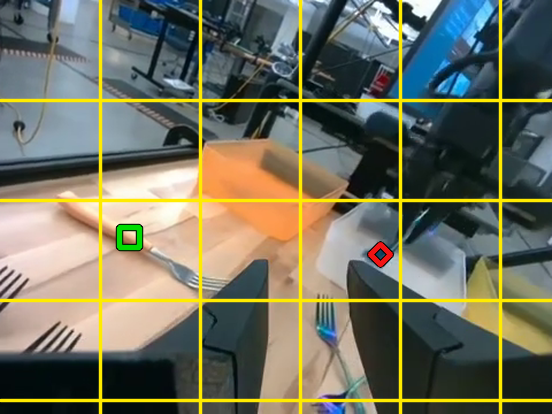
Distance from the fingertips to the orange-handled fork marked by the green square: 0.31 metres.
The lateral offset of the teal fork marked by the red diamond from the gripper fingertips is 0.12 metres right.
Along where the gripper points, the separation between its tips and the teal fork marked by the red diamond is 0.32 metres.
